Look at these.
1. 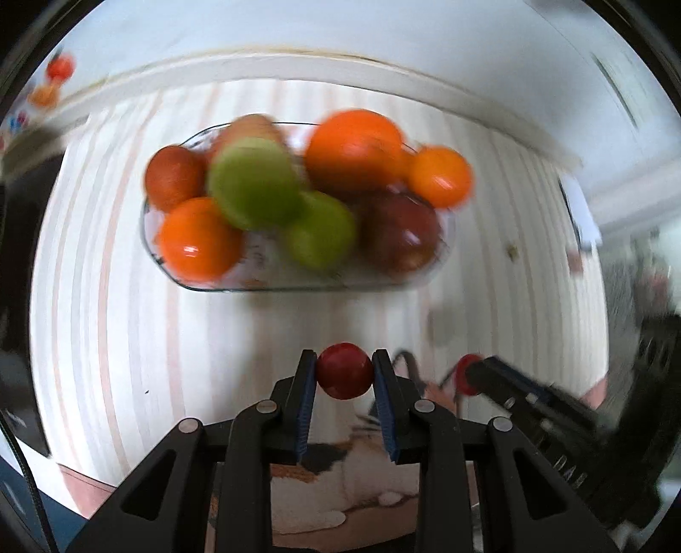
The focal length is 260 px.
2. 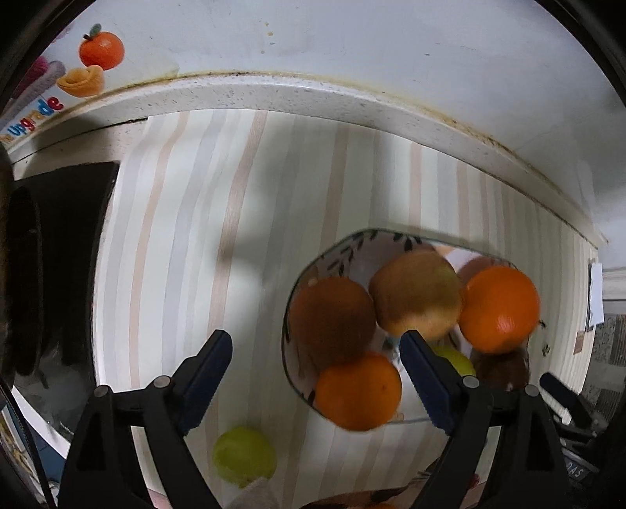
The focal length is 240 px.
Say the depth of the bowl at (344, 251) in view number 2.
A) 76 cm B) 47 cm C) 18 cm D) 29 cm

C

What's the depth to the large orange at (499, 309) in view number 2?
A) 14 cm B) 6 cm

A

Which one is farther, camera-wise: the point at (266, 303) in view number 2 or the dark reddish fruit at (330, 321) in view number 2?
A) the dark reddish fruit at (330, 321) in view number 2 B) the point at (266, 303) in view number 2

B

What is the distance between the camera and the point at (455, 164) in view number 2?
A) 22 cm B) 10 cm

A

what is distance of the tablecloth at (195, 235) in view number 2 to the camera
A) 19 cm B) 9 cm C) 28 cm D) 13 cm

A

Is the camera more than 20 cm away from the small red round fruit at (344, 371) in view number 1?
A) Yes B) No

B

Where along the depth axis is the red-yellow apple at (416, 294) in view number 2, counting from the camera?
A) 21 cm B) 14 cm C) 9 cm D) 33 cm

B

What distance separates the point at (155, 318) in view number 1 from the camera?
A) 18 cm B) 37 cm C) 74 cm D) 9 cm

A

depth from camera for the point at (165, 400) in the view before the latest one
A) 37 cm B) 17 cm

B

